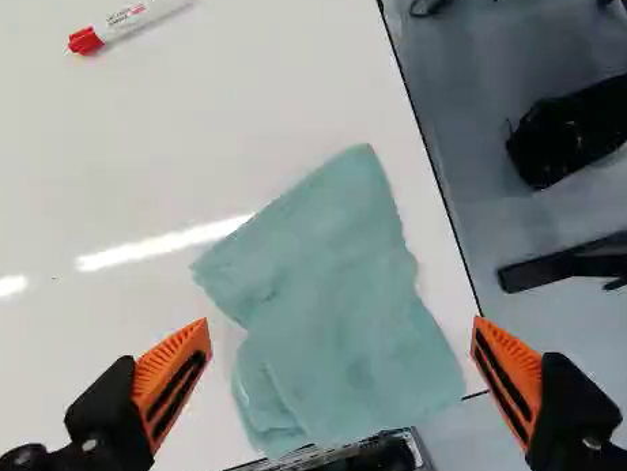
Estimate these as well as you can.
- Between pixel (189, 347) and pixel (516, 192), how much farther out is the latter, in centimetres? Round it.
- 90 centimetres
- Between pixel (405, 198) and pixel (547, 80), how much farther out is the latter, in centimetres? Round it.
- 80 centimetres
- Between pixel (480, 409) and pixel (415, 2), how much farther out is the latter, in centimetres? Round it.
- 18 centimetres
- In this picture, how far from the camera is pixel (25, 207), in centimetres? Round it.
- 33 centimetres
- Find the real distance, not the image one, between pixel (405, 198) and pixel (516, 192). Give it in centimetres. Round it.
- 98 centimetres
